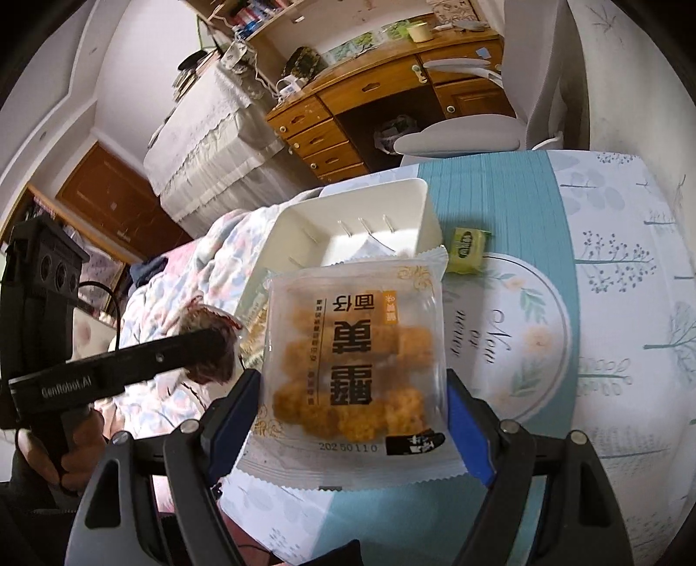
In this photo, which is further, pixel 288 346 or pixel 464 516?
pixel 464 516

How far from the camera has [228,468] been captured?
0.223 feet

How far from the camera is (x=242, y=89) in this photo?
1008mm

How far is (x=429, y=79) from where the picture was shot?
2.437 ft

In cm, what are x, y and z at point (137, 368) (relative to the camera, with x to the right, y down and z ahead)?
(-10.5, 3.4, 9.9)

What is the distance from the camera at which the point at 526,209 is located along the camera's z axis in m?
0.276

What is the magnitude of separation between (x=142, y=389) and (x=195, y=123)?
1.525 meters

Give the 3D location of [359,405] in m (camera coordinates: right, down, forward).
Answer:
(0.004, 0.041, 0.099)

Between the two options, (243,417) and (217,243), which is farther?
(217,243)

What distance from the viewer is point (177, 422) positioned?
0.657 m

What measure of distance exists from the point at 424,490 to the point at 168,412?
86.3cm

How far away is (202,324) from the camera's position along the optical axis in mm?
144

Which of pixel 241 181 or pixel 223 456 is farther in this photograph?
pixel 241 181

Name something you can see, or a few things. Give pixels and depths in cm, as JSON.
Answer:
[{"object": "small green packet", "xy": [468, 250], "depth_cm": 28.3}, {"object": "bin", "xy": [348, 204], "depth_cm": 35.3}]

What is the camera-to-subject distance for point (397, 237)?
0.364 meters

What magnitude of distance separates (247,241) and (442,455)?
0.912 meters

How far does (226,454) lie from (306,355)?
0.181 ft

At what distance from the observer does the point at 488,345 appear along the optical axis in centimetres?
24.3
